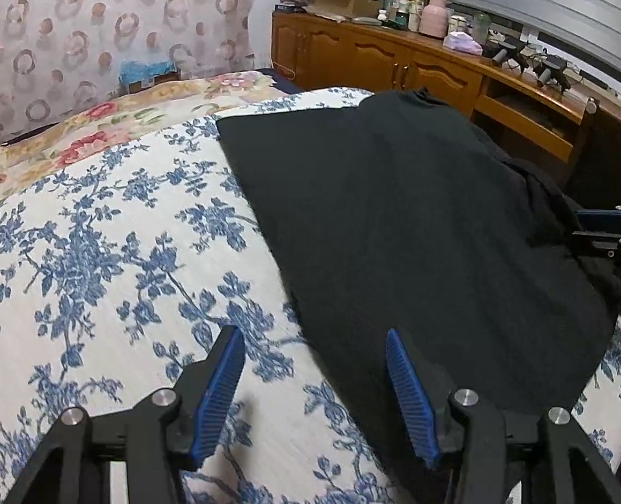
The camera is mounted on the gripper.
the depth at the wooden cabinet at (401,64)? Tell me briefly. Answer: 1243 millimeters or so.
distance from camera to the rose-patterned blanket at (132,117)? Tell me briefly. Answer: I'd estimate 965 millimeters.
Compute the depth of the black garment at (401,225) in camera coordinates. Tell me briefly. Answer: 205 millimeters, roughly.
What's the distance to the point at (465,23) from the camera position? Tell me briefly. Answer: That's 1145 millimeters.
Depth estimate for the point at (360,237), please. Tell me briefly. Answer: Maybe 202 millimeters.
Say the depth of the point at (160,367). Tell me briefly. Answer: Looks like 145 millimeters.
